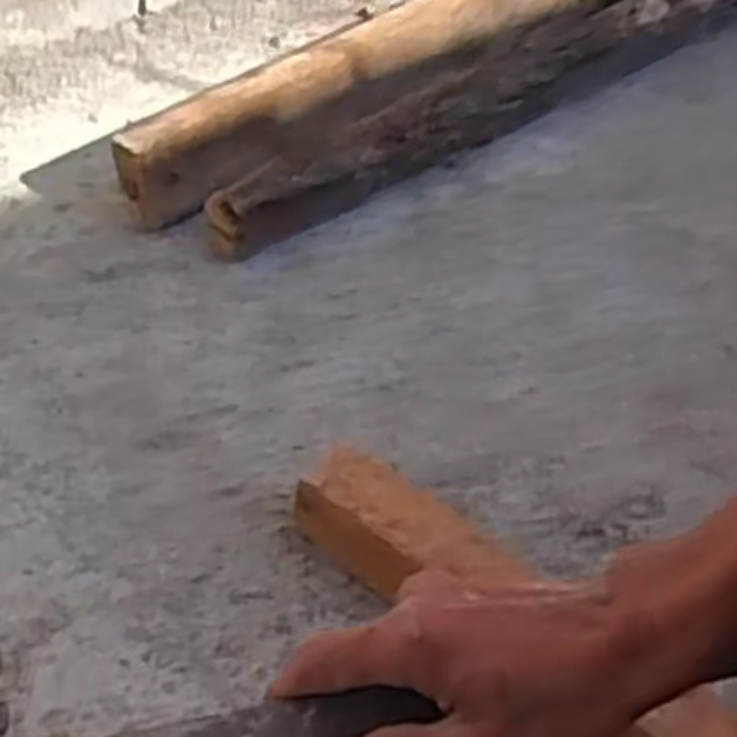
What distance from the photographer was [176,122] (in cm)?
90.0

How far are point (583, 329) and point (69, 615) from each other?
416 millimetres

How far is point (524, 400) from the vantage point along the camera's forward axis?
822mm

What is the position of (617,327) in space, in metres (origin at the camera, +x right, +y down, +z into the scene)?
(0.180, -0.030, 0.873)

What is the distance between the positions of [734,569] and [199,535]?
39.4cm

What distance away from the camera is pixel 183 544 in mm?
719

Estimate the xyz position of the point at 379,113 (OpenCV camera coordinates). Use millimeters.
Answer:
(8, -203, 951)

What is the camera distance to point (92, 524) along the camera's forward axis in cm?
72.4

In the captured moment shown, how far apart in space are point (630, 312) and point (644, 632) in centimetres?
51.5

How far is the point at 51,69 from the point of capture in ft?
3.310

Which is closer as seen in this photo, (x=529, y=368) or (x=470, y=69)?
(x=529, y=368)

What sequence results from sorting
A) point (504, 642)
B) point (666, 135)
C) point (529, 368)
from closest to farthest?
point (504, 642) < point (529, 368) < point (666, 135)

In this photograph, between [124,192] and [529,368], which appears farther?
[124,192]

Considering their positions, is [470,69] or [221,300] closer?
[221,300]

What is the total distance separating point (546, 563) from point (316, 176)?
0.346 meters

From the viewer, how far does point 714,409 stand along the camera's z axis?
2.684 ft

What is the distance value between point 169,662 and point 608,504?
0.289 m

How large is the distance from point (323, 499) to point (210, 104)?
0.372 m

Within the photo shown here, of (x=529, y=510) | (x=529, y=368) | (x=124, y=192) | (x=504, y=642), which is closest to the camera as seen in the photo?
(x=504, y=642)

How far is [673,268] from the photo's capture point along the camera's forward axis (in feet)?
3.028

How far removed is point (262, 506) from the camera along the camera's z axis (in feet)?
2.422

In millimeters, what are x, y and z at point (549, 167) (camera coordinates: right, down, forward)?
(151, -168, 1004)

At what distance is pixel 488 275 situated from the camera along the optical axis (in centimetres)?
90.6
